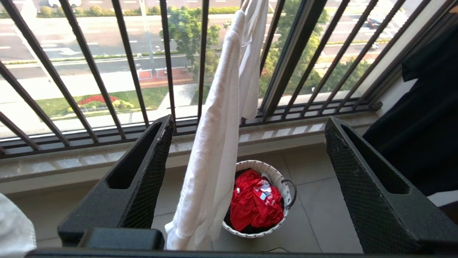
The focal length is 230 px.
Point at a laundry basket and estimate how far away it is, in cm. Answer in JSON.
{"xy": [258, 166], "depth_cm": 119.2}
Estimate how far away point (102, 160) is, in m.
1.101
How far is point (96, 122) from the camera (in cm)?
111.3
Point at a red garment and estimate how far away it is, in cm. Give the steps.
Pixel: (256, 211)
Edge pixels: (251, 170), (258, 227)
Size in the image = √((258 - 251)² + (227 - 170)²) = 57 px
True size ≈ 27.6 cm
Distance from the camera = focal length × true size / size in the image = 230 × 27.6 / 57 = 111.4 cm
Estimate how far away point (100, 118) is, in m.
1.099
